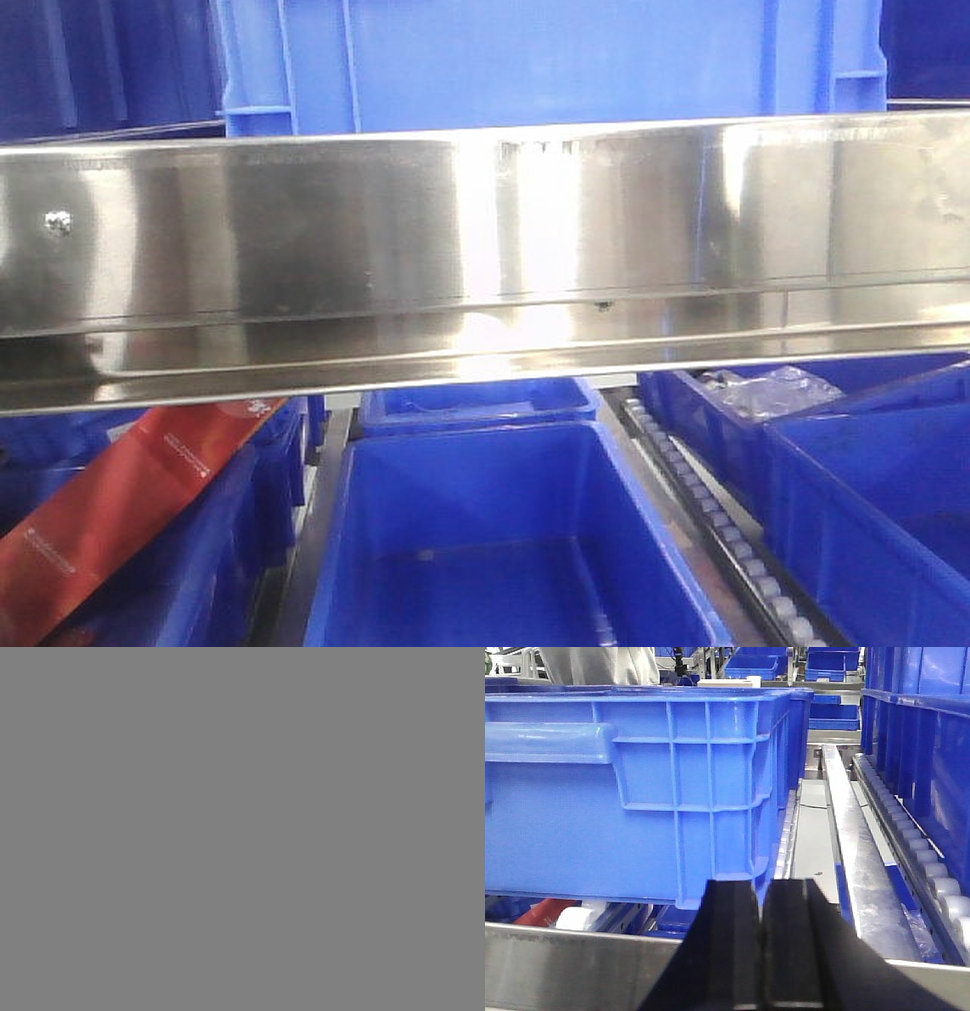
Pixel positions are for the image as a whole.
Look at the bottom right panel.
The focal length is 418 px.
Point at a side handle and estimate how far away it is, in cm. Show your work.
Location: (549, 744)
Edge pixels: (549, 762), (549, 724)
Size in the image = 762 - 724 = 38 px
Actual size ≈ 2.6 cm
Depth = focal length × actual size / size in the image = 418 × 2.6 / 38 = 28.6 cm
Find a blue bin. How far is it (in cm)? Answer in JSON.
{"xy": [638, 791], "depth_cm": 30.2}
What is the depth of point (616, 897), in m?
0.332
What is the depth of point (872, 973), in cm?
7.3
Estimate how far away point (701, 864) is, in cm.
31.3
